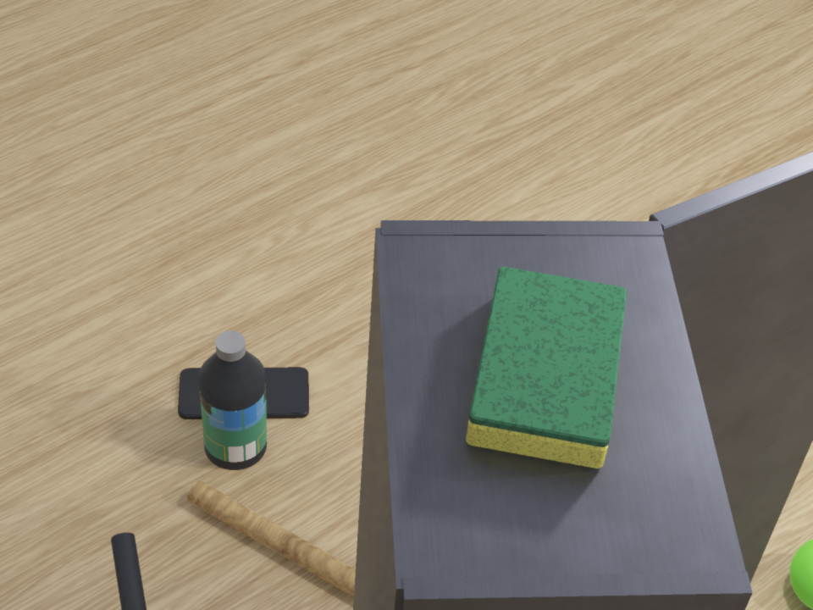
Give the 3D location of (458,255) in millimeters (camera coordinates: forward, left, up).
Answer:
(842, -30, 29)

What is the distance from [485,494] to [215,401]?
779mm

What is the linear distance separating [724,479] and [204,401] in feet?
1.84

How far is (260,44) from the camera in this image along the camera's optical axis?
205.5 cm

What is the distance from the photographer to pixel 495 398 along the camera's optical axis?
73.9 centimetres

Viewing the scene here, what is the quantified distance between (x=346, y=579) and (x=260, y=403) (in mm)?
202

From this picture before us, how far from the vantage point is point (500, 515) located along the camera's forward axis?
720mm

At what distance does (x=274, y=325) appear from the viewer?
1.70 m

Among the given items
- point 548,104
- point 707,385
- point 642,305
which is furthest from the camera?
point 548,104

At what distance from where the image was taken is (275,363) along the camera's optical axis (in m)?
1.66

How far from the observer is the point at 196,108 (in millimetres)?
1954

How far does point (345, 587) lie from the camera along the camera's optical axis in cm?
144.3

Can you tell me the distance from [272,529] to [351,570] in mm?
94

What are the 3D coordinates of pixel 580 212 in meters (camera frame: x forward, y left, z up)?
(1.858, -0.224, 0.120)

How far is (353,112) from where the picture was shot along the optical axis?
1.97 meters

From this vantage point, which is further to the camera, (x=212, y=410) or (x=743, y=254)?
(x=212, y=410)

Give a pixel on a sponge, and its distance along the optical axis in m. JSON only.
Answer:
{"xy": [549, 368], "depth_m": 0.755}

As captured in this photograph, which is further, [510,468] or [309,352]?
[309,352]
